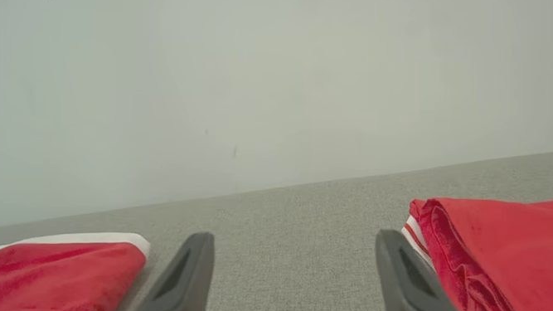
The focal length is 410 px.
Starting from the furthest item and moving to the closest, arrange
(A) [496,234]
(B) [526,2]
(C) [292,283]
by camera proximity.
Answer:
(B) [526,2] > (C) [292,283] > (A) [496,234]

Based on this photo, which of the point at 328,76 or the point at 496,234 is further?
the point at 328,76

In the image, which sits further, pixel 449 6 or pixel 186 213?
pixel 449 6

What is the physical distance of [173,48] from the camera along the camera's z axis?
581mm

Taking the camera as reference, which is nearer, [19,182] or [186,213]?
[186,213]

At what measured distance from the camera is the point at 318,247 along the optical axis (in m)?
0.32

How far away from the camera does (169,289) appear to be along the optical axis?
0.09 metres

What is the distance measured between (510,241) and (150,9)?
50.9cm

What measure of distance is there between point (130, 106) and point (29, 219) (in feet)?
0.90

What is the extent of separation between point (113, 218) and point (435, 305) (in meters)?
0.45

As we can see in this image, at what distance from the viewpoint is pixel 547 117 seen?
56.3 cm

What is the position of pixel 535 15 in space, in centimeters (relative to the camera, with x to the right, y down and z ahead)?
(32.9, -17.9, 52.7)

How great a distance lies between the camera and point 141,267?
1.030 ft

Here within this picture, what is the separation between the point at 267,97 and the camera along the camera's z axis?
0.59m

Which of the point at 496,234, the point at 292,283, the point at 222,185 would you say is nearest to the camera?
the point at 496,234

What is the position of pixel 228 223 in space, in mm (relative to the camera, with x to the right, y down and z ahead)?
(-47, 66, 393)

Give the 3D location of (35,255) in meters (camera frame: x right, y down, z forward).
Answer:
(-0.180, 0.074, 0.306)

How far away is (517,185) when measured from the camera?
37.2 centimetres

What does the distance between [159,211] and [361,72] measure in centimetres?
31.9

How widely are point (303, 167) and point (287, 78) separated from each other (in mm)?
130

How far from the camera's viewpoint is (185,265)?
95mm

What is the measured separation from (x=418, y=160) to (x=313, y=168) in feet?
0.51

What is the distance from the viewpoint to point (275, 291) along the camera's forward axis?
27.6 cm
